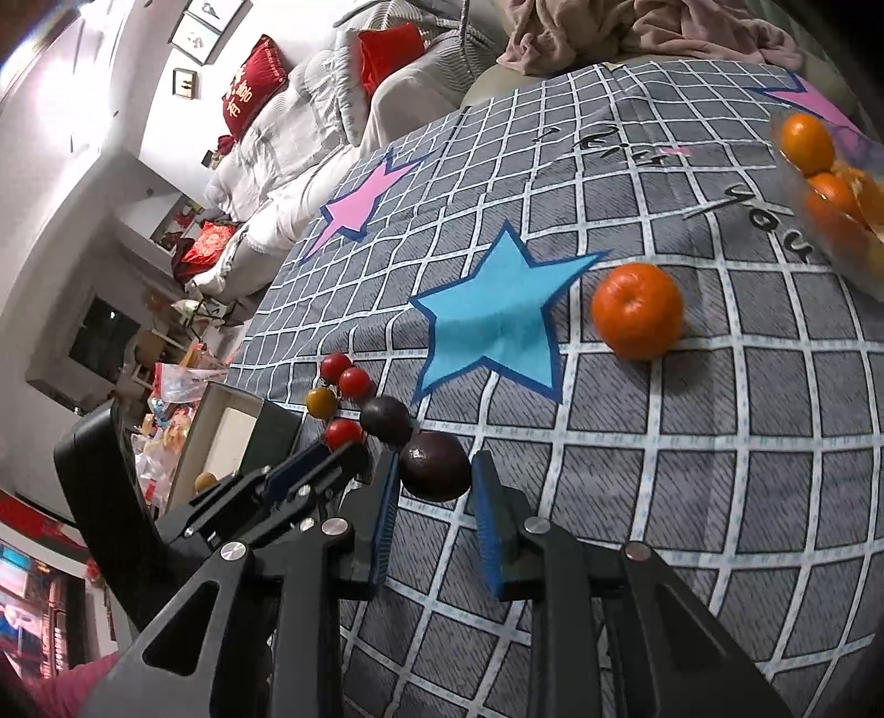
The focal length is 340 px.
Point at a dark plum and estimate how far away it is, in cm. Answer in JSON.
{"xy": [435, 465], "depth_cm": 11.9}
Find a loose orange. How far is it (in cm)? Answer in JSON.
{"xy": [637, 310], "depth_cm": 10.5}
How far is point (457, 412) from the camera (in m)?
0.171
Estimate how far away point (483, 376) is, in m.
0.171
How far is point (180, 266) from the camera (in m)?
2.059
